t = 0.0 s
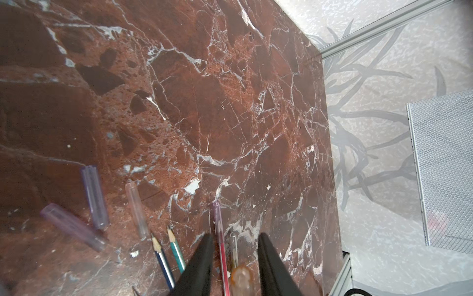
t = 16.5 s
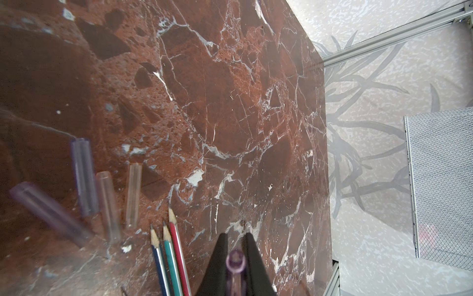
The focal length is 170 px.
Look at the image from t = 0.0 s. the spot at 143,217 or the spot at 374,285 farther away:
spot at 374,285
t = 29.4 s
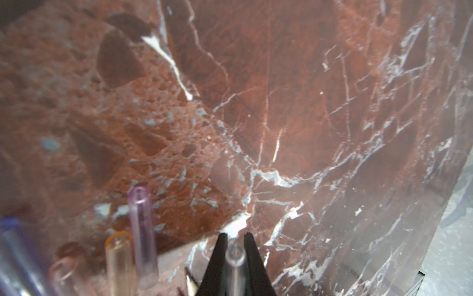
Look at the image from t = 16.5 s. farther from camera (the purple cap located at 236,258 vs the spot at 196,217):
spot at 196,217
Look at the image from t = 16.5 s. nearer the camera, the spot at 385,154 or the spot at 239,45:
spot at 239,45
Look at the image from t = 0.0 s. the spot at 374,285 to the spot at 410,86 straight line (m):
0.630
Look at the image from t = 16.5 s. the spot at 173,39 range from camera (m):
0.168
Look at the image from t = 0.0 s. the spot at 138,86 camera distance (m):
0.166
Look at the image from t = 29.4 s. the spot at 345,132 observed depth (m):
0.135
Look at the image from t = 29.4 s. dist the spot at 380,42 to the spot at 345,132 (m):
0.068
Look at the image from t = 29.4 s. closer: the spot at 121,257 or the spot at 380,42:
spot at 121,257
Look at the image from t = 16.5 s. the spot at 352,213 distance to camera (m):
0.598
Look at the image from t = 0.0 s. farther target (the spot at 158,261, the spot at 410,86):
spot at 410,86
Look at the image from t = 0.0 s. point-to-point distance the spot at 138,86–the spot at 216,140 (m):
0.106
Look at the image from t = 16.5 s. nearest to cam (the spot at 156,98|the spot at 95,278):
spot at 95,278
